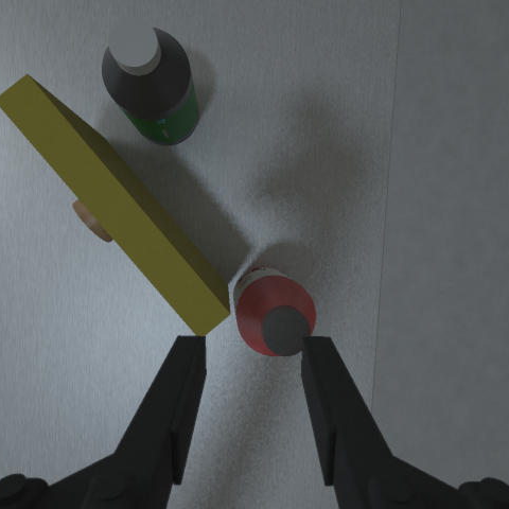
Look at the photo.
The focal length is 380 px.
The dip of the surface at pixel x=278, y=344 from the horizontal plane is 0°.
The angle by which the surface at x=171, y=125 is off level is 90°.
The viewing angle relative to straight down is 5°.
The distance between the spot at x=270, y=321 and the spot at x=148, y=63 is 178 mm.
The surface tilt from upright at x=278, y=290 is 29°.
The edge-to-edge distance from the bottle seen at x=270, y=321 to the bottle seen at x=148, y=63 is 141 mm.
